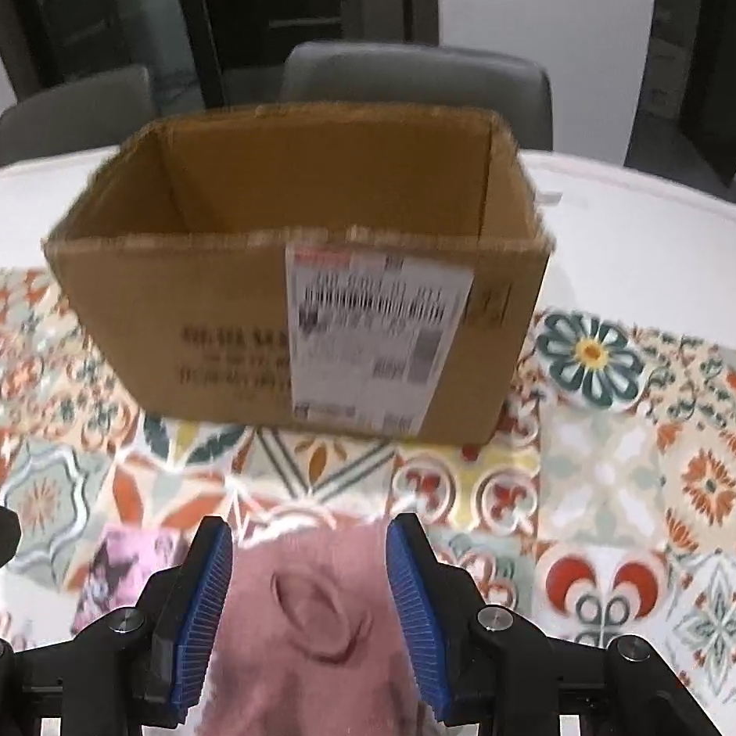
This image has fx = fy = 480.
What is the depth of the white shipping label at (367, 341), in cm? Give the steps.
True size: about 7.3 cm
Edge pixels: (288, 331), (447, 352)
Apparent size = sqrt((447 - 288)^2 + (352 - 331)^2) = 160 px
Depth = focal length * true size / apparent size = 480 * 7.3 / 160 = 21.9 cm
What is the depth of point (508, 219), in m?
0.217
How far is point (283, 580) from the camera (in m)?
0.223
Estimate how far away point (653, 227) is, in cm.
39.9
